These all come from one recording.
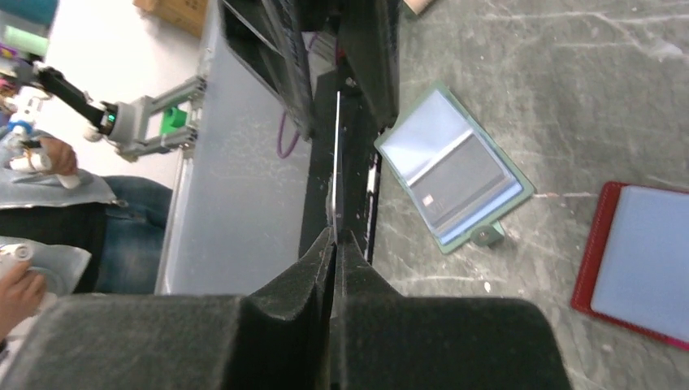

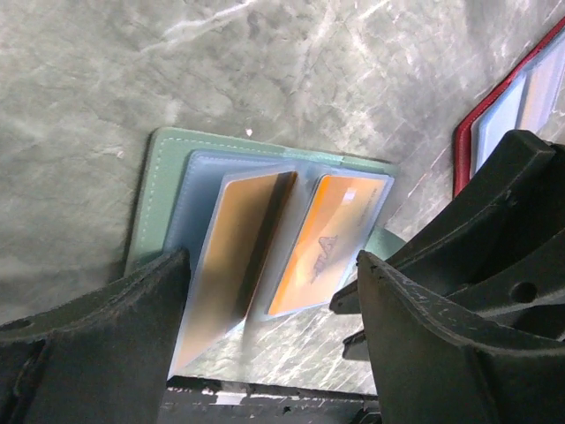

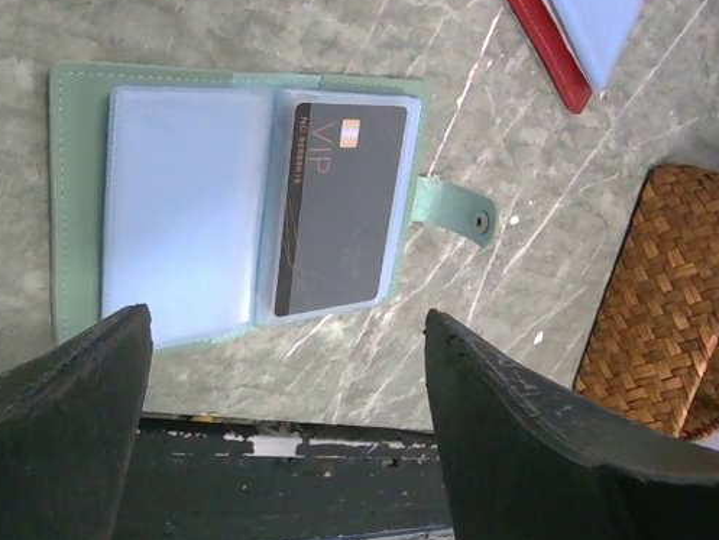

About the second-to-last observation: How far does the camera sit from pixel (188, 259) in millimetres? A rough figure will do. 151 mm.
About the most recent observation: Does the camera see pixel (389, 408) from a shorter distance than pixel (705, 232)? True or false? True.
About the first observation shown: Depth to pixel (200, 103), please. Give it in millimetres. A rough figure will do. 805 mm.
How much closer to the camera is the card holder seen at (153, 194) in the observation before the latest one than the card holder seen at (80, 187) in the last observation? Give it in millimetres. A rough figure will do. 51 mm.
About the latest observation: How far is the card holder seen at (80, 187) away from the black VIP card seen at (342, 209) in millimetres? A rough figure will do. 102 mm.
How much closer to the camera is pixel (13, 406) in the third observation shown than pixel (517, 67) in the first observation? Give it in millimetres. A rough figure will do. 260 mm.
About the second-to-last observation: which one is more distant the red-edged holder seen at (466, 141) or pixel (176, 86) The red-edged holder seen at (466, 141).
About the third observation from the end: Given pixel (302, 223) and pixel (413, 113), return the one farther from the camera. Pixel (302, 223).
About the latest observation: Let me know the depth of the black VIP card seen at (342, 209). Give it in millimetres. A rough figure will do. 252 mm.
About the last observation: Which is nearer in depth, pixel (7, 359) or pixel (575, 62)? Pixel (7, 359).
